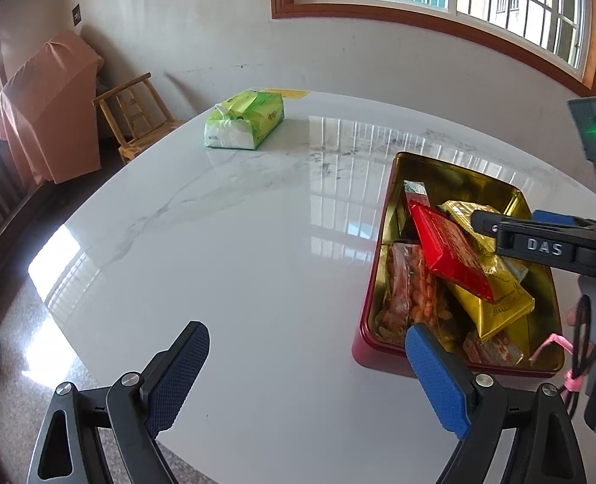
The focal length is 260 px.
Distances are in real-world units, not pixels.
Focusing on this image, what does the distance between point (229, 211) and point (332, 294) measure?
15.6cm

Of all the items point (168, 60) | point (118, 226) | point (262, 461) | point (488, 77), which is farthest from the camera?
point (168, 60)

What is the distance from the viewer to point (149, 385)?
6.3 cm

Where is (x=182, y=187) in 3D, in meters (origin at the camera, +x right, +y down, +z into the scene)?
(-0.161, -0.077, 0.339)

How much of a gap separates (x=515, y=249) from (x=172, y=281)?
11.14 inches

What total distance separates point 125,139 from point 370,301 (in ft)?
5.540

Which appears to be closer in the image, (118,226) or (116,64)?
(118,226)

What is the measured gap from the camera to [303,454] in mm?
137

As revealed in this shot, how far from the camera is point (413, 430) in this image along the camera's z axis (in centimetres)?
14.0

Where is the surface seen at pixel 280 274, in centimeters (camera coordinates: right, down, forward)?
(-1.6, 2.9, 23.9)

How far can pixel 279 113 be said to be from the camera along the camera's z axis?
0.430 metres

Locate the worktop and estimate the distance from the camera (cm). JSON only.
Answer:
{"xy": [228, 260], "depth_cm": 25.1}

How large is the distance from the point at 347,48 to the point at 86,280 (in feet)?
3.822

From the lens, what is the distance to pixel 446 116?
917 mm

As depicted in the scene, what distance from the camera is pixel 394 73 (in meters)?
0.881

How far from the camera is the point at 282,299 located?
22.1 cm

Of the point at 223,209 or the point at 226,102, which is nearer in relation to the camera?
the point at 223,209

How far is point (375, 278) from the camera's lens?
6.70 inches
